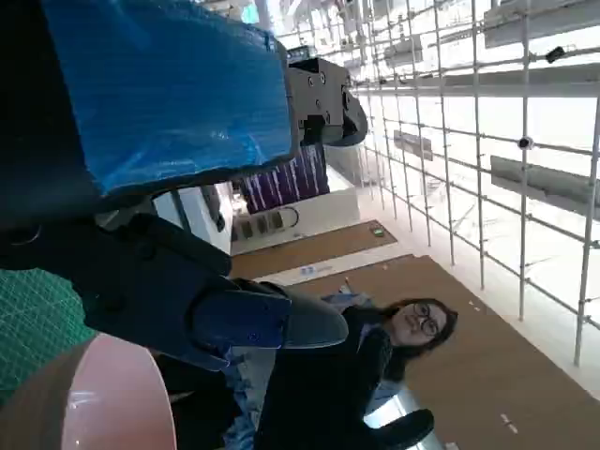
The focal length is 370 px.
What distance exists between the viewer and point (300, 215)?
16.080 feet

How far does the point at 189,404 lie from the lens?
1.155 metres

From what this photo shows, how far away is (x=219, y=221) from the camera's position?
1.342 meters

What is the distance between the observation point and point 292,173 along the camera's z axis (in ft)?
4.599

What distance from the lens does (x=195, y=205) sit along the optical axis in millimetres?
1050

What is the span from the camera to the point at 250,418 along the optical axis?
109.6 centimetres
